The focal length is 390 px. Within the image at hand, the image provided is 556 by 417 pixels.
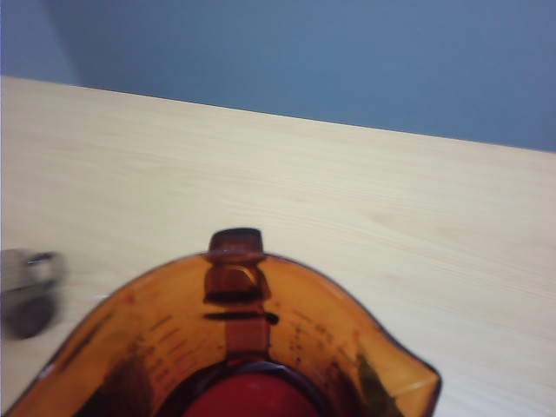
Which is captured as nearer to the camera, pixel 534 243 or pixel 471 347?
pixel 471 347

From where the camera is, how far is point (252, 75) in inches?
23.64

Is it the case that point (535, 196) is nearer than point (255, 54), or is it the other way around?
point (535, 196)

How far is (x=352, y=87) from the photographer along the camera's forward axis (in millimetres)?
547

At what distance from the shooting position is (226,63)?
606 mm

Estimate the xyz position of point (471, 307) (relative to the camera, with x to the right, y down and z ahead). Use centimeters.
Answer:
(16.3, 8.7, 34.4)

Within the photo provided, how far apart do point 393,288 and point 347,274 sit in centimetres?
4.5

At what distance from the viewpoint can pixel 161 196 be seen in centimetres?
49.6

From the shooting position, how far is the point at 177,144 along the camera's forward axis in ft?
1.94

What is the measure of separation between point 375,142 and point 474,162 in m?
0.13

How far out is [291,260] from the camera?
15.72 inches

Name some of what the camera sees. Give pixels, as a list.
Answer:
- cup (234, 347)
- grenadine (253, 405)

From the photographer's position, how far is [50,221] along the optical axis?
1.560ft

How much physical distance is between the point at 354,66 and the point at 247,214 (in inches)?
9.71

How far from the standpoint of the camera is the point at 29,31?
2.424 feet

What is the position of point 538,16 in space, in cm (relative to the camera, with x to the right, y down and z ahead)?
(26.5, -19.8, 40.8)

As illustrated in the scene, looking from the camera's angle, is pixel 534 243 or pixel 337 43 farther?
pixel 337 43

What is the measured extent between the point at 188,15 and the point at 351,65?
0.821 ft
